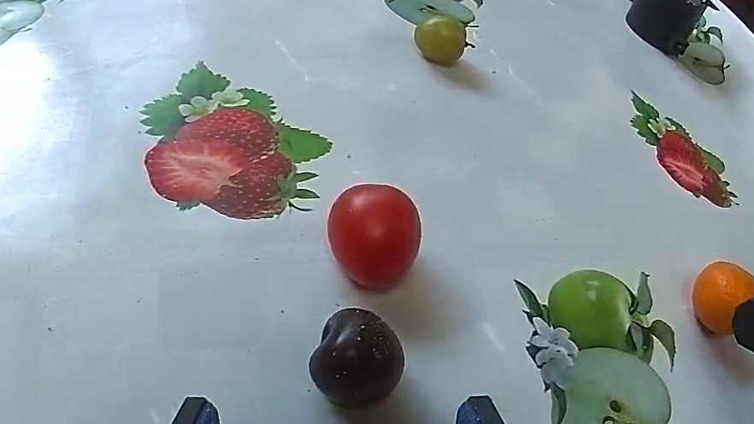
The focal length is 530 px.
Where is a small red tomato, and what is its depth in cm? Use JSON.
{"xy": [374, 222], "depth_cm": 16.4}
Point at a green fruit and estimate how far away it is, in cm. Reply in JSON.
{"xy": [587, 303], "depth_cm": 19.4}
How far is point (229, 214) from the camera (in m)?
0.189
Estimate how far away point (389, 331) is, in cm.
15.1
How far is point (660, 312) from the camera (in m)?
0.198
